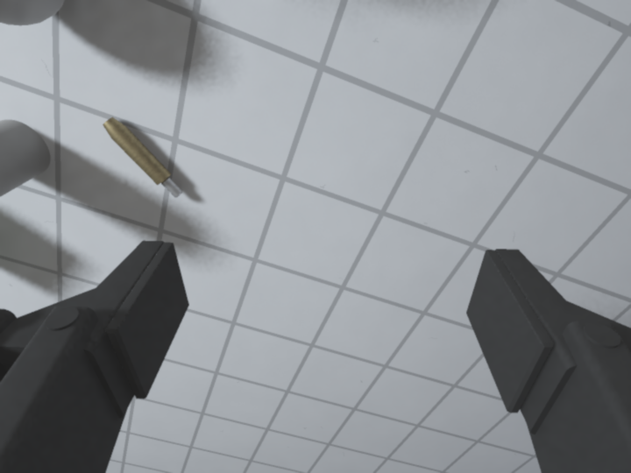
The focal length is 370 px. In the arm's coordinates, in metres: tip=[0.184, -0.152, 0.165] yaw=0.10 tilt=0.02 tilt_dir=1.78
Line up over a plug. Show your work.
Plug: at (141, 155)
Going straight down, the gripper lands at: (330, 132)
Gap right in the image ≈ -0.094 m
Gap up in the image ≈ -0.011 m
Image right, in the arm's axes = (cos(yaw), sin(yaw)) = (cos(0.10), sin(0.10)) = (0.995, 0.100)
Image up, in the arm's axes = (-sin(yaw), cos(yaw)) = (-0.100, 0.995)
Move = gap right · image right + gap up · image up = -0.094 · (0.995, 0.100) + (-0.011) · (-0.100, 0.995) = (-0.092, -0.020) m
Goal = tip + move = (0.184, -0.152) + (-0.092, -0.020) = (0.092, -0.172) m
Length of the move = √((-0.092)² + (-0.020)²) = 0.094 m
Already lined up (within 0.02 m)? 0.094 ≥ 0.02, so no
